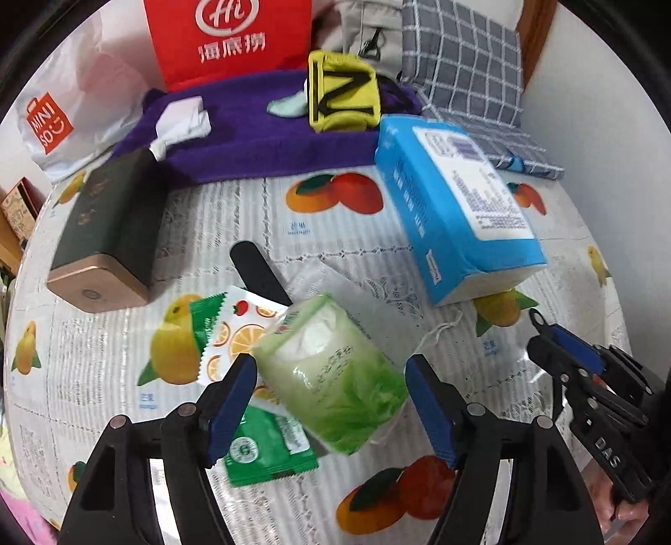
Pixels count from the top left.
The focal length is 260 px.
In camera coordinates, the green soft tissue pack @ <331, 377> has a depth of 4.6 in.
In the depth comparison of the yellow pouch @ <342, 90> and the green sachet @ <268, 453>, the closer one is the green sachet.
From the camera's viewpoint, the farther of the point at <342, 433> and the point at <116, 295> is the point at <116, 295>.
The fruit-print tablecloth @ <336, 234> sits 7.6 in from the camera.
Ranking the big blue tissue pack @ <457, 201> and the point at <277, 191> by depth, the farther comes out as the point at <277, 191>.
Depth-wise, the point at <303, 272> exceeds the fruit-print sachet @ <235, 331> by 1.5 in.
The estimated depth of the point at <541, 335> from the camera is 5.0 in.
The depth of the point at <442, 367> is 6.1 in.
